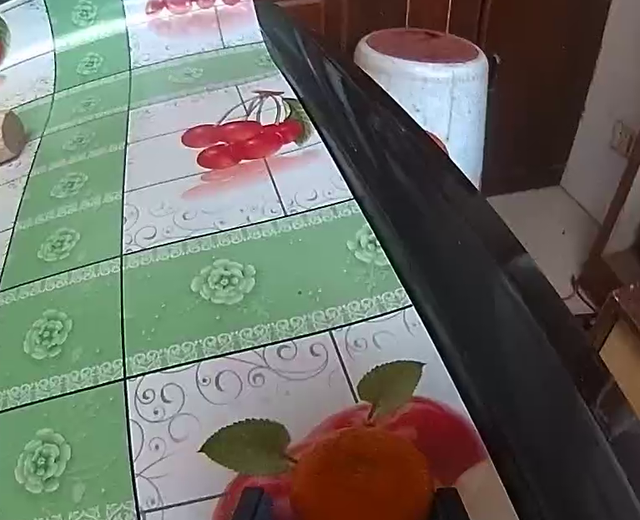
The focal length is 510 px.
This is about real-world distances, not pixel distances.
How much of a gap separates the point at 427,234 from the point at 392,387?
2.59 inches

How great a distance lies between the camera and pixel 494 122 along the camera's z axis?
4.137ft

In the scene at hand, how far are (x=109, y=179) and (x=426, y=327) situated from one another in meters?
0.169

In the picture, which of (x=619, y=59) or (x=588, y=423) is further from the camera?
(x=619, y=59)

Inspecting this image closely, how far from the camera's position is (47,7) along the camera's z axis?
0.320 m

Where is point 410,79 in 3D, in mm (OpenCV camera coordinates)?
(165, -347, 923)

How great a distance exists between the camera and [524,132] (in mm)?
1308

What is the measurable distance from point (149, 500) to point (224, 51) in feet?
1.013

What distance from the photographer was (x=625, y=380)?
0.713 m

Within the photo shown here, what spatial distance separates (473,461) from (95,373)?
119 millimetres

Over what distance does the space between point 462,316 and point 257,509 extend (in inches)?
3.61

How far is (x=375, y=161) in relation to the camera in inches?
8.75

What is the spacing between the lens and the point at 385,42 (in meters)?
0.997

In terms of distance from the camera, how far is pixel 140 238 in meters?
0.201

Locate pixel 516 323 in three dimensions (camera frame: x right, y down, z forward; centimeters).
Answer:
(6.3, 1.9, 15.6)

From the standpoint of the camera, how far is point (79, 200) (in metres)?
0.226

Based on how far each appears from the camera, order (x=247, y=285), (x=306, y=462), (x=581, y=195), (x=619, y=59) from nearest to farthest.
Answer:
(x=306, y=462), (x=247, y=285), (x=619, y=59), (x=581, y=195)

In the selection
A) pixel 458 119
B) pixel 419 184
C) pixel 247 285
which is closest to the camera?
pixel 247 285

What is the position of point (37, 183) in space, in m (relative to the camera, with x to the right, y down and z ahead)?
(-0.149, -0.047, 0.243)

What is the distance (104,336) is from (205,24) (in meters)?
0.276

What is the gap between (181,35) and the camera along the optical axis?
1.139 ft

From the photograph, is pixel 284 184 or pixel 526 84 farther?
pixel 526 84

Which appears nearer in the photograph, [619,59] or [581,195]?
[619,59]
